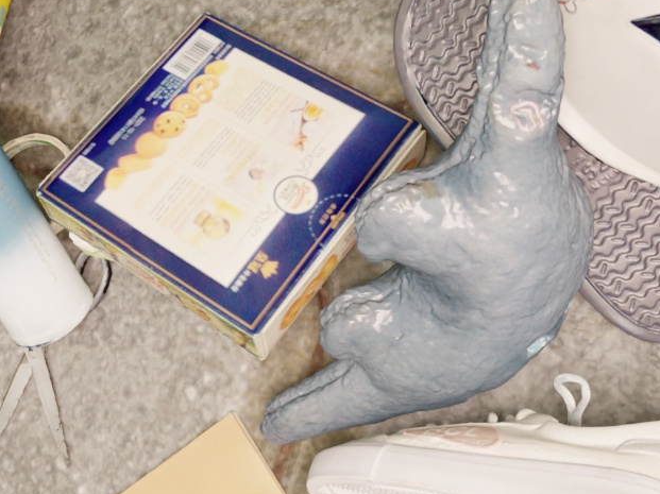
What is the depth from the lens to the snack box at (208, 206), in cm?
63.3
